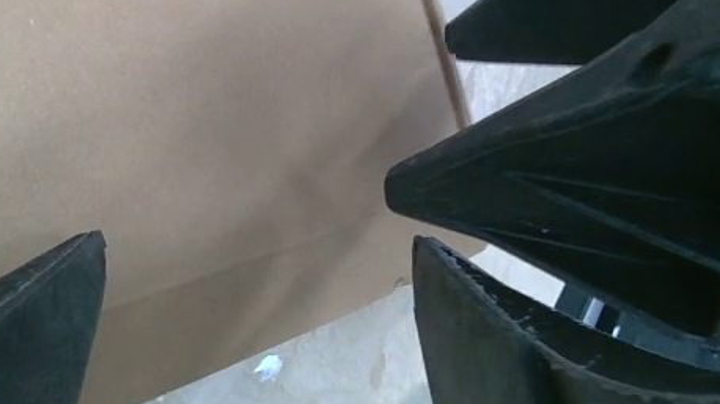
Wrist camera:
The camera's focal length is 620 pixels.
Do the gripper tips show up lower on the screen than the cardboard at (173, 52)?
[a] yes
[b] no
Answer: a
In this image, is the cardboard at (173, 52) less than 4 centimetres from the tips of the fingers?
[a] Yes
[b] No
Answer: b
